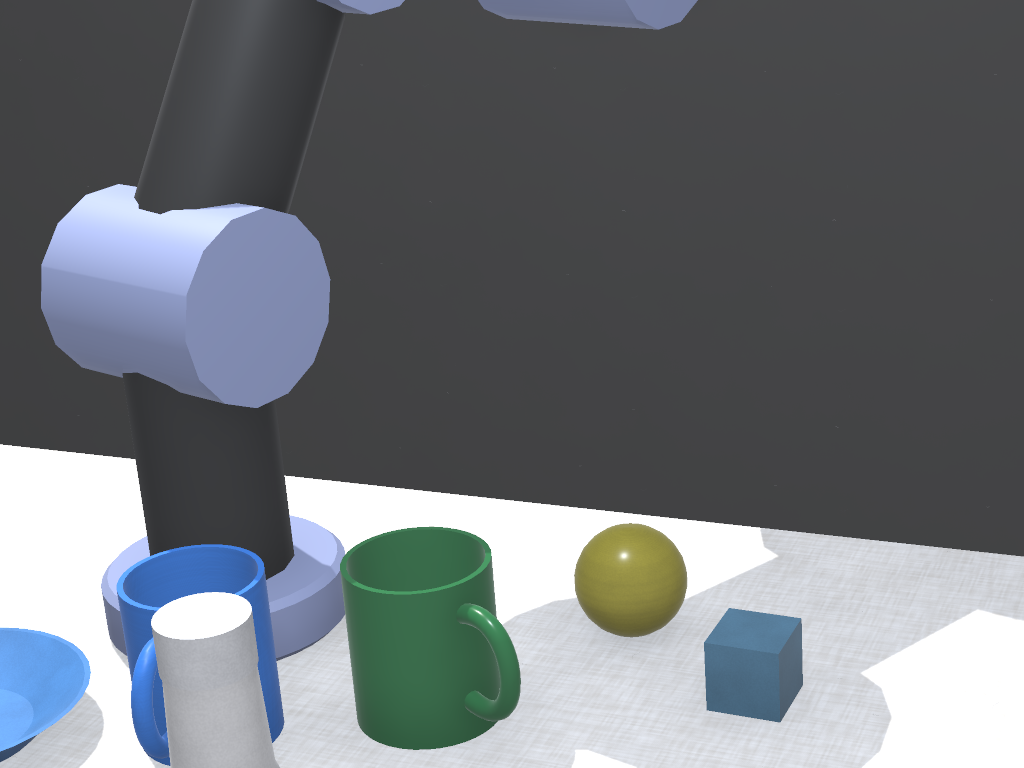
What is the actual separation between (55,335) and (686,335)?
1.411 feet

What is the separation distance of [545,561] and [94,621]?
0.847 feet

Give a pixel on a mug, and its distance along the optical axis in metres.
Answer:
(426, 638), 0.911 metres

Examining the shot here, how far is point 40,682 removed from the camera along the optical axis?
1.00 m

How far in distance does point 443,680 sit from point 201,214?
26.1 cm

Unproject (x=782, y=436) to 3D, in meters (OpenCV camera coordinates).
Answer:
(0.176, 0.034, 1.257)

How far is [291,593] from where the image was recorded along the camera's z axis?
1022 mm

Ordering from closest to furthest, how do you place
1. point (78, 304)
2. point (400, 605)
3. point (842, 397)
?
point (400, 605), point (78, 304), point (842, 397)

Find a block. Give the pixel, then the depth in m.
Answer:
(753, 664), 0.927 m

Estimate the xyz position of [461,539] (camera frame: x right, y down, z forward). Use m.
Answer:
(-0.025, 0.078, 0.962)

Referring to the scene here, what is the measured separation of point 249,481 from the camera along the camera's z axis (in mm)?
1016

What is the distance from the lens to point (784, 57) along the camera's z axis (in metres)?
1.17

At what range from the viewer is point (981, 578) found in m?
1.06

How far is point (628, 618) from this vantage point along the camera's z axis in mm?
995

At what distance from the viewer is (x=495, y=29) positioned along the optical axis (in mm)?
1233

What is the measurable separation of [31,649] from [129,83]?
487 mm

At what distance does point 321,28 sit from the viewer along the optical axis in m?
1.00

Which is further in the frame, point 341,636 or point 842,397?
point 842,397

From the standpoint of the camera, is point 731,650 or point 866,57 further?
point 866,57
